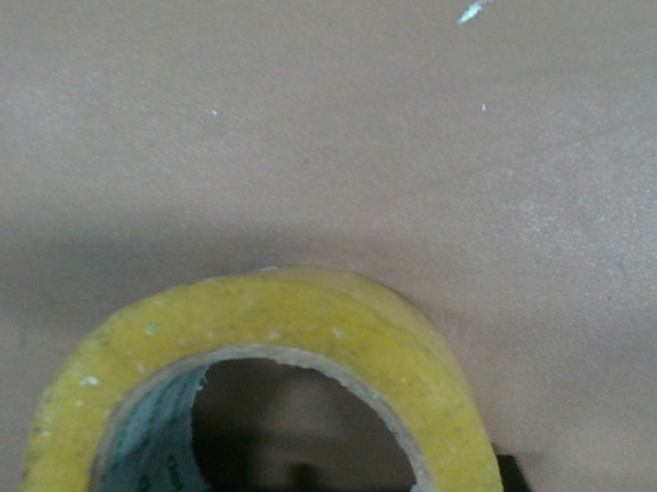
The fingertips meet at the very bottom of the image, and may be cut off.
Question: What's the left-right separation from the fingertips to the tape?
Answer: Left 2.2 inches.

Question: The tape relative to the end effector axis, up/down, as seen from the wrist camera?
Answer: Up 1.0 inches.

